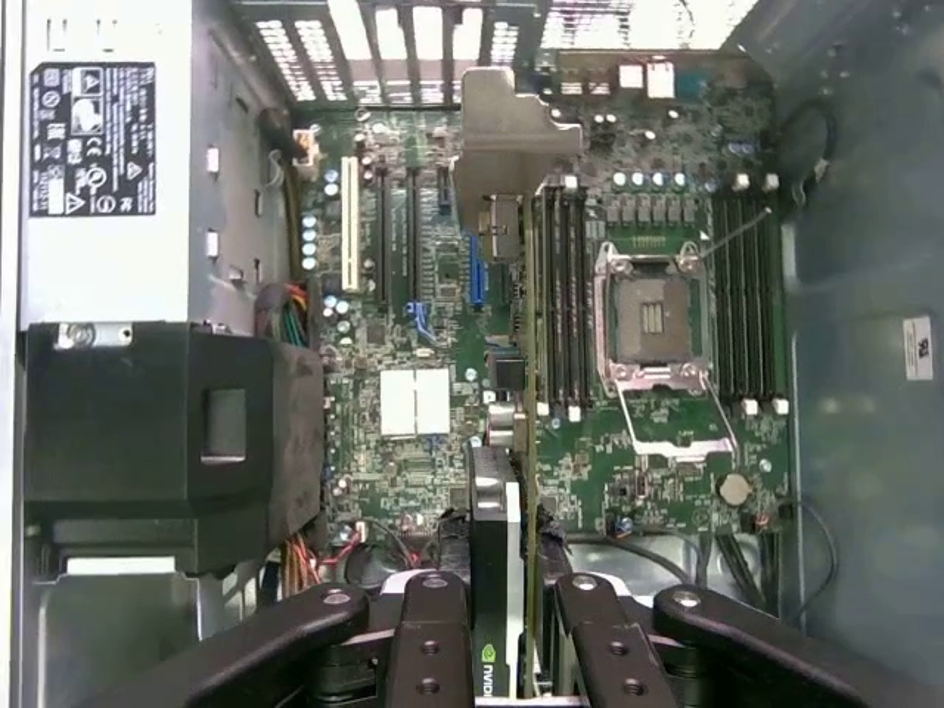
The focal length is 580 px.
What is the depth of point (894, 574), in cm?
29.2
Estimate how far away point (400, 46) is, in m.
0.32
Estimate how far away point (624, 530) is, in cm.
36.1
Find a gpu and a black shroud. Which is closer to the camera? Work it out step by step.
Gpu: at (497, 577), depth ~ 12.9 cm
Black shroud: at (164, 444), depth ~ 22.8 cm
Compare the depths: 12.9 < 22.8
Closer to the camera: gpu
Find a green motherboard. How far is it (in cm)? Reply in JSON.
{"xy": [429, 295], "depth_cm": 38.2}
